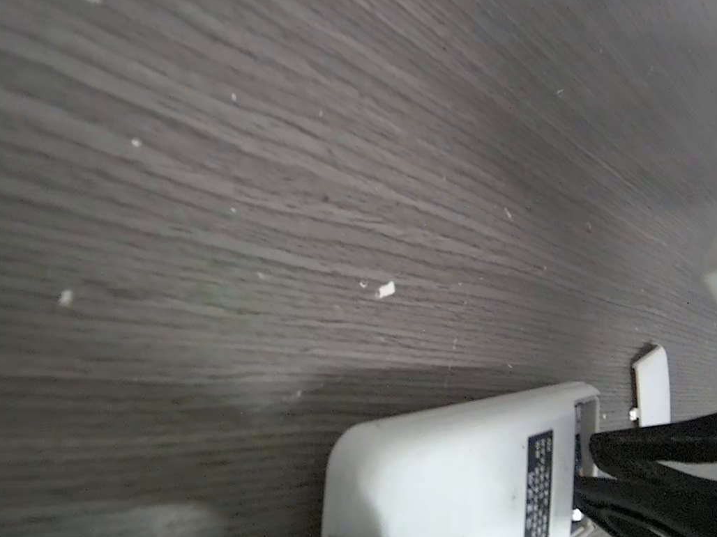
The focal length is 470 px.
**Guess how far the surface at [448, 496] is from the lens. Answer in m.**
0.106

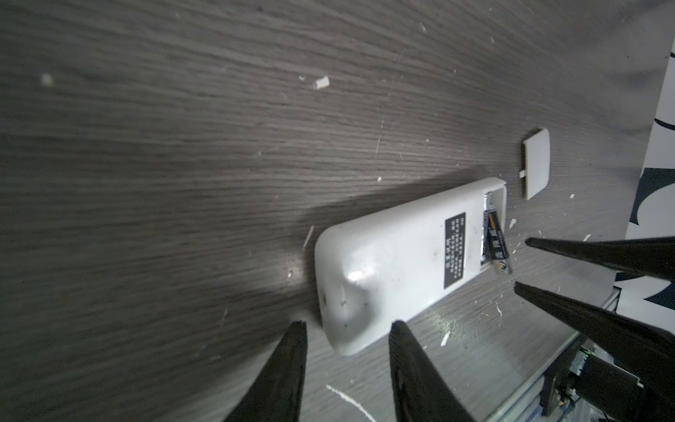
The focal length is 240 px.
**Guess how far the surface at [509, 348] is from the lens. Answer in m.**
0.240

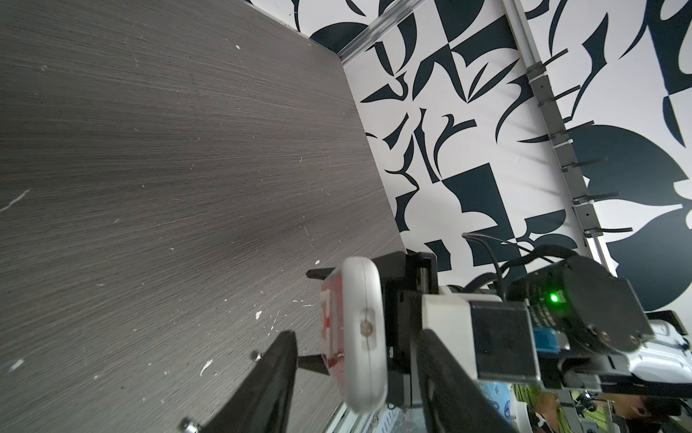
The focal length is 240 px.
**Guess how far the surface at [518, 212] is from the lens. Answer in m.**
0.647

